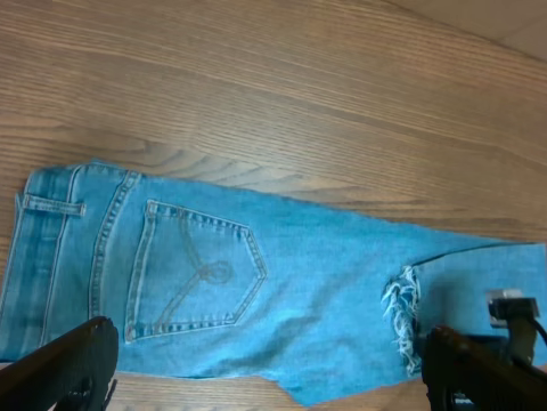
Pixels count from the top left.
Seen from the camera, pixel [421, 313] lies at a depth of 0.50 m.
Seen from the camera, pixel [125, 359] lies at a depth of 0.39 m.
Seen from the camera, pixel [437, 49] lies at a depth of 0.53 m.
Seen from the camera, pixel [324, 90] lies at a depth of 0.47 m.
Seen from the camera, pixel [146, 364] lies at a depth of 0.40 m.
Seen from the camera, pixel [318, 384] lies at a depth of 0.45 m.
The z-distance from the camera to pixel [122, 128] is 0.40 m.
